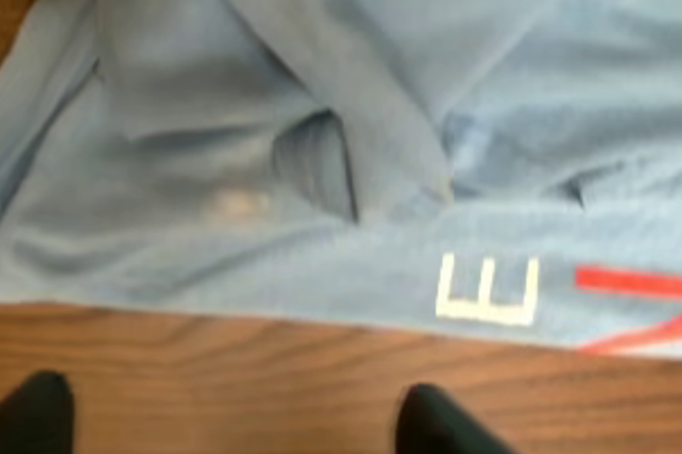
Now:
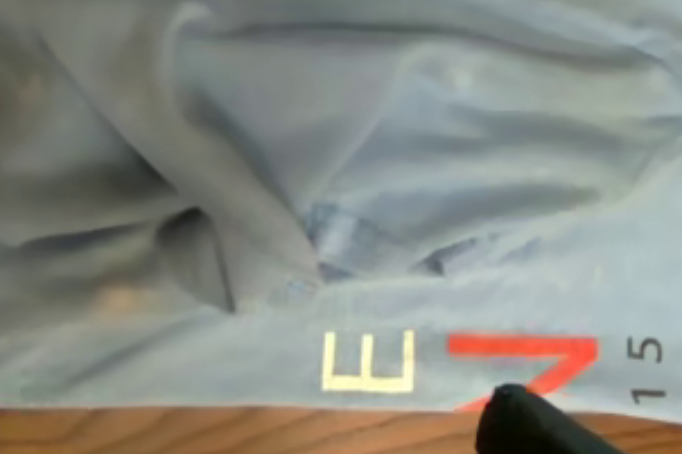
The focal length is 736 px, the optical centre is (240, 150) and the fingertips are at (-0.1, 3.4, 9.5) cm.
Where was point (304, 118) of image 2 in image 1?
[449, 18]
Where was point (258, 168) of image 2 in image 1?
[397, 70]
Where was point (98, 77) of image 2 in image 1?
out of view
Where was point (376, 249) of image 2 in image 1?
[511, 168]
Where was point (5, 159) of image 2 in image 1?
[129, 48]
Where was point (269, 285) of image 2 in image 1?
[393, 199]
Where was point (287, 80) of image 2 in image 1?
out of view
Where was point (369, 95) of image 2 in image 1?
out of view
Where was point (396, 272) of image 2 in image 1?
[528, 194]
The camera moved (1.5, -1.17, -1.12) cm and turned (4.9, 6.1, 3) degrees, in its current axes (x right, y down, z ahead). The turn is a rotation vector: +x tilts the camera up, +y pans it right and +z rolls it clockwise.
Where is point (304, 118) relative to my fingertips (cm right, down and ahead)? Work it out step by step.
Same point in image 1: (449, 18)
Lens distortion: small
With the camera's turn undone = (449, 18) rotated by (-4.9, -6.1, -3) degrees = (359, 76)
Parallax in x = 359 - 304 = 55 px
Pixels from centre = 359 - 240 = 119 px
Depth = (focal length × move right - pixels from centre × move ahead) / parallax = (736 × 1.5 - 119 × (-1.12)) / 55 = (1104 - (-133.28)) / 55 = 1237.28 / 55 = 22.5 cm
Right of the camera = (x - centre x) × depth / focal length = (304 - 240) × 22.5 / 736 = 2.0 cm
Down from the camera = (y - centre y) × depth / focal length = (118 - 150) × 22.5 / 736 = -1.0 cm
From the fingertips = (right, down, depth) - fingertips = (2.0, -1.0, 22.5) - (-0.1, 3.4, 9.5) = (2.1, -4.4, 13.0) cm
Between the fingers? no
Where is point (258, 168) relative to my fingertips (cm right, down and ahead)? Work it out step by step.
Same point in image 1: (397, 70)
Lens distortion: small
With the camera's turn undone = (397, 70) rotated by (-4.9, -6.1, -3) degrees = (313, 128)
Parallax in x = 313 - 258 = 55 px
Pixels from centre = 313 - 240 = 73 px
Depth = (focal length × move right - pixels from centre × move ahead) / parallax = (736 × 1.5 - 73 × (-1.12)) / 55 = (1104 - (-81.76)) / 55 = 1185.76 / 55 = 21.6 cm
Right of the camera = (x - centre x) × depth / focal length = (258 - 240) × 21.6 / 736 = 0.5 cm
Down from the camera = (y - centre y) × depth / focal length = (168 - 150) × 21.6 / 736 = 0.5 cm
From the fingertips = (right, down, depth) - fingertips = (0.5, 0.5, 21.6) - (-0.1, 3.4, 9.5) = (0.6, -2.9, 12.1) cm
Between the fingers? no
